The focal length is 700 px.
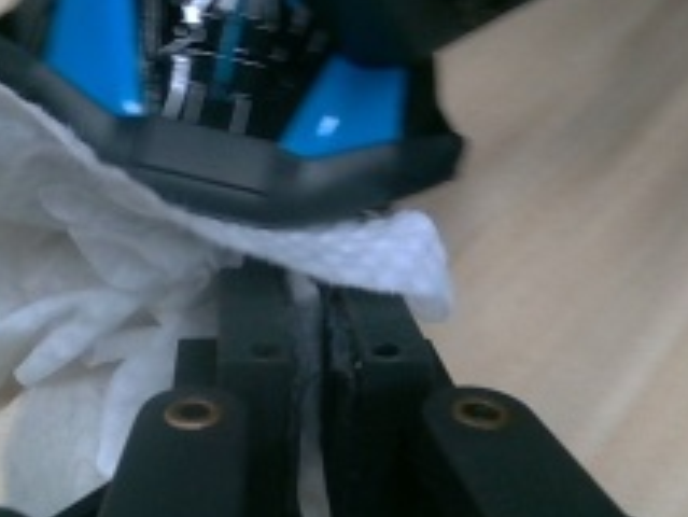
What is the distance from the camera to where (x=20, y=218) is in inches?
3.31

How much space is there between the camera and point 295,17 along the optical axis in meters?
0.106

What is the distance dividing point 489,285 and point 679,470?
0.044 metres

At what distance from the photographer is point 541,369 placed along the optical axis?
12.9cm

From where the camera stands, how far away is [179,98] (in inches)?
3.88

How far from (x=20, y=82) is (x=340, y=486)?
2.27 inches

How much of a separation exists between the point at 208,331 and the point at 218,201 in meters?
0.021

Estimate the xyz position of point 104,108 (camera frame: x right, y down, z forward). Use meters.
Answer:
(-0.028, -0.018, 0.079)

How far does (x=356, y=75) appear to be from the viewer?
106mm

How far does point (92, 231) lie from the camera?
0.084 metres

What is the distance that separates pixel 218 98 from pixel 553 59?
0.090 m

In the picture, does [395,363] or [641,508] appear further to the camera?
[641,508]

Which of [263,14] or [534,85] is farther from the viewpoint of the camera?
[534,85]

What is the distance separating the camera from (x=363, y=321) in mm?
79

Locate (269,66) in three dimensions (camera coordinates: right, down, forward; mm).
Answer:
(-11, -28, 103)

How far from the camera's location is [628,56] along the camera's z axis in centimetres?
16.8

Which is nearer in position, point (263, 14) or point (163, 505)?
point (163, 505)

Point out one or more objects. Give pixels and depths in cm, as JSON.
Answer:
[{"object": "wipe", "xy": [11, 276], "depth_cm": 8.7}, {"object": "car", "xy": [224, 46], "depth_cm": 10.2}]
